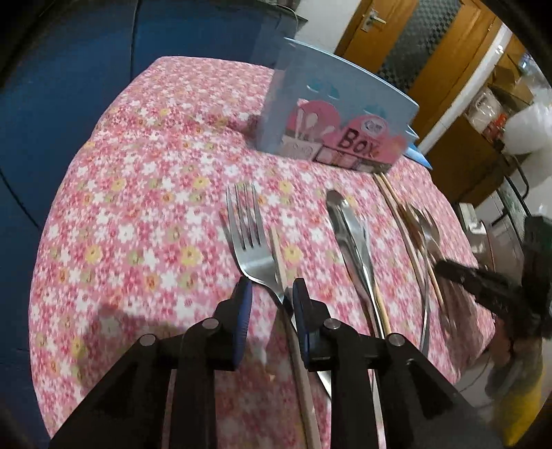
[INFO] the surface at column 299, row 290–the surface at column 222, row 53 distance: 34.8 in
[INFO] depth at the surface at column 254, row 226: 5.8 in
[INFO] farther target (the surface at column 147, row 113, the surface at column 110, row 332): the surface at column 147, row 113
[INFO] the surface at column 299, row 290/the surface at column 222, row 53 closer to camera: the surface at column 299, row 290
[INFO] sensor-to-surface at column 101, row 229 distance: 4.3 in
